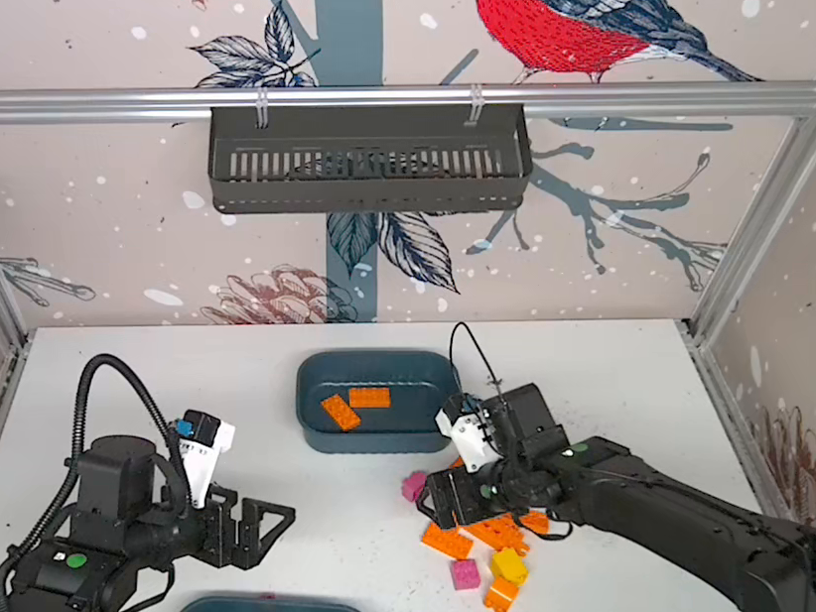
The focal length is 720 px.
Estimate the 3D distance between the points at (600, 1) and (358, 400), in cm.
62.5
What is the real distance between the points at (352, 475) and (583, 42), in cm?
65.9
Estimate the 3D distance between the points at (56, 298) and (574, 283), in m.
0.894
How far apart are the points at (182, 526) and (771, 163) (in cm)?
98.3
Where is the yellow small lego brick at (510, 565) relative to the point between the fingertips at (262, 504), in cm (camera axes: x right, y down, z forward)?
31.1, 10.2, 14.0
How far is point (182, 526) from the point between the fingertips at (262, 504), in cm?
12.7
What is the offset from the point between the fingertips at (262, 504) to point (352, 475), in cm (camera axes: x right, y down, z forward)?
11.1, -0.1, 26.2
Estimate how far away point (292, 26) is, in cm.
92.5
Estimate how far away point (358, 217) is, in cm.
114.6
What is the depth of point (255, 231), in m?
1.162
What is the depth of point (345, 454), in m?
1.076
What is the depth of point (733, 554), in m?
0.509
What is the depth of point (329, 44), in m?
0.952
